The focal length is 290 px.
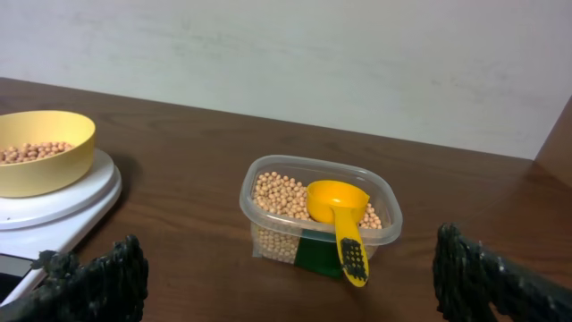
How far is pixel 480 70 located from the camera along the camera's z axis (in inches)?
22.14

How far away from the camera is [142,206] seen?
343 millimetres

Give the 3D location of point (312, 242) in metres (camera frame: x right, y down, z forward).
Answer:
(0.027, 0.077, 0.267)

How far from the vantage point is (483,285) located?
0.067 meters

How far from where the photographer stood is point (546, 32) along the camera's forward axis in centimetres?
52.7

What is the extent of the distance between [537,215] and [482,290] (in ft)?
1.739

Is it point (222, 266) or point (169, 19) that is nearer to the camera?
point (222, 266)

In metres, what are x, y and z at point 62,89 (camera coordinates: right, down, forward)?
(-0.467, -0.147, 0.606)

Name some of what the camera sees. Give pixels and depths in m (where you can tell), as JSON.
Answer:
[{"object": "scale", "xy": [54, 207], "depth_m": 0.273}, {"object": "bowl", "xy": [40, 153]}]

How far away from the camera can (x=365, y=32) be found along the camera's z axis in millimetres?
536

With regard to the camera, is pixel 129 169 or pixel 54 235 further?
pixel 129 169

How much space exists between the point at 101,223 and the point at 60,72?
45.6 centimetres

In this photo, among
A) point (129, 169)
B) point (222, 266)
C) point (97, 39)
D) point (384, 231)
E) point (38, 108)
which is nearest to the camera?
point (384, 231)

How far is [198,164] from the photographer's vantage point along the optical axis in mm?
435

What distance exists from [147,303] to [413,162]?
19.32 inches

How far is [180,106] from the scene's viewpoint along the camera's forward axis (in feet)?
1.987

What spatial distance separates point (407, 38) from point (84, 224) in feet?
1.895

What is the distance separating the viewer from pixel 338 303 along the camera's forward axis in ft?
0.887
